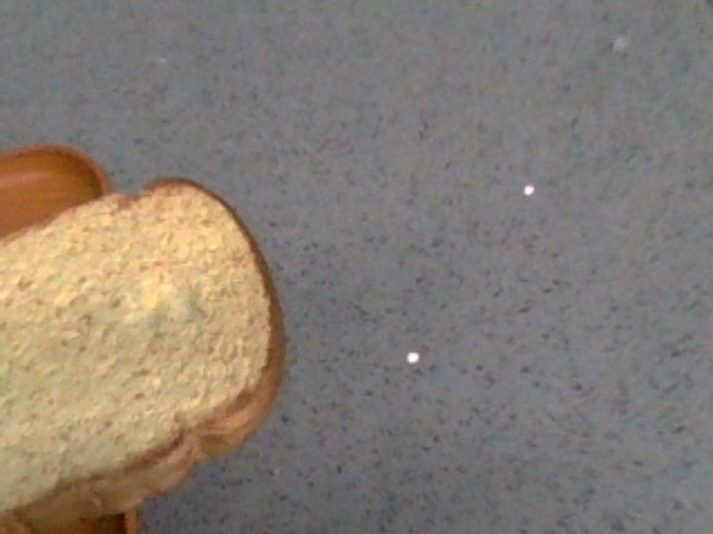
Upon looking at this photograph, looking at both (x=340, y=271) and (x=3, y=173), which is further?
(x=3, y=173)

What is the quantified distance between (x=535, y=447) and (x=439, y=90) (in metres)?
0.169

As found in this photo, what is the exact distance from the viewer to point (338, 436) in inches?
11.73

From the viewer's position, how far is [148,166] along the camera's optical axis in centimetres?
37.4

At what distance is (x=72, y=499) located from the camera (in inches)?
10.11

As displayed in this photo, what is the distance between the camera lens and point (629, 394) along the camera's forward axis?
30.6 cm

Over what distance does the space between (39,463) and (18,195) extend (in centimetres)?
14.3

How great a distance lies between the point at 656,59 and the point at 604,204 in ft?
0.277

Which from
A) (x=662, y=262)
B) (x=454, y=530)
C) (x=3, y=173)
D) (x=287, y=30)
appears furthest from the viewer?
(x=287, y=30)

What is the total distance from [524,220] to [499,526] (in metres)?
0.123

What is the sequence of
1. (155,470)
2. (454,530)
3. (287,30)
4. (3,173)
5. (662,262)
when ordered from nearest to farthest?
1. (155,470)
2. (454,530)
3. (662,262)
4. (3,173)
5. (287,30)

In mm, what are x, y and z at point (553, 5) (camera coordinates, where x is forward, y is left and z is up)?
(426, -85, 114)

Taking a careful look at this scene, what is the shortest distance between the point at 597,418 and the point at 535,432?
0.021 metres

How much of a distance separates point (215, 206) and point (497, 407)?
0.117 metres

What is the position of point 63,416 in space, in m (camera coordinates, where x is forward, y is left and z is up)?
(0.270, 0.092, -0.047)

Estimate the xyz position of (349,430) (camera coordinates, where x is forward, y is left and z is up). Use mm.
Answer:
(299, 2, -55)

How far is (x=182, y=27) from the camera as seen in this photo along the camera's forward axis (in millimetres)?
427

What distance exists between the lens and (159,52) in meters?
0.417

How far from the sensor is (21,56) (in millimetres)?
420

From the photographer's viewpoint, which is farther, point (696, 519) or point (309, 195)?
point (309, 195)

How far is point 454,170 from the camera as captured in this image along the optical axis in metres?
0.368

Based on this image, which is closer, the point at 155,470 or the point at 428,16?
the point at 155,470

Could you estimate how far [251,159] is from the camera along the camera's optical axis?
37.5 centimetres
